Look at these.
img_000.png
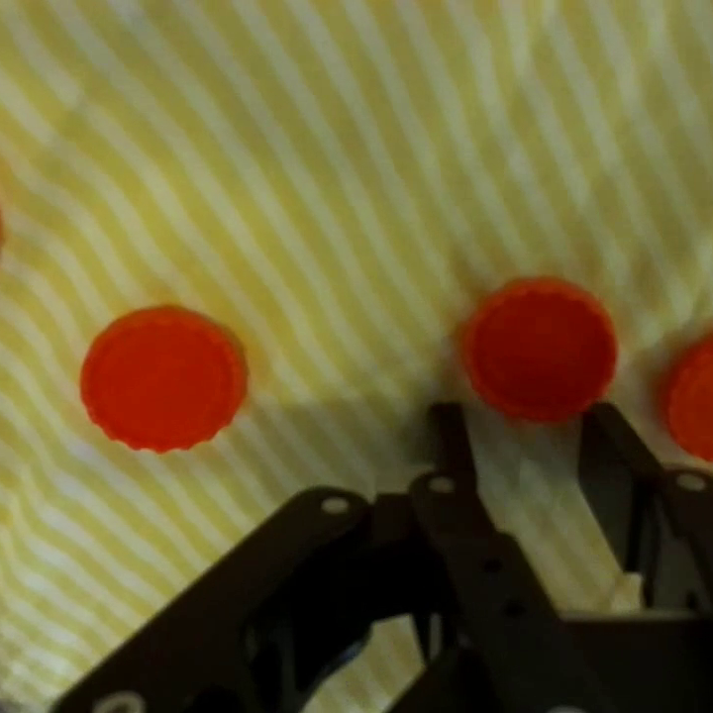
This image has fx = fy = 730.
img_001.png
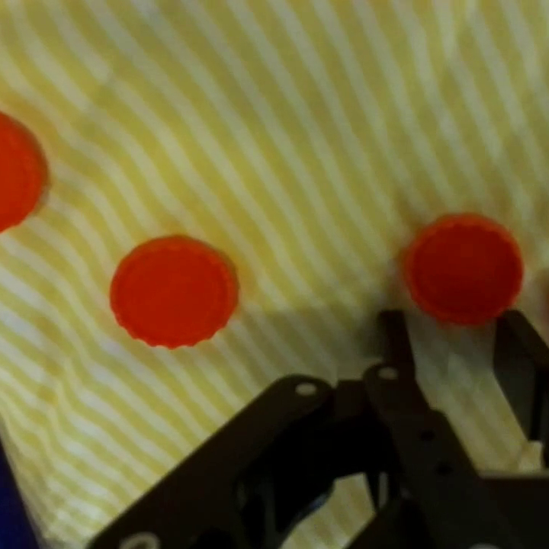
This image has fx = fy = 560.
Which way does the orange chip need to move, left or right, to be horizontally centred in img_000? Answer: right
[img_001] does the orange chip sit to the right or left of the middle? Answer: left
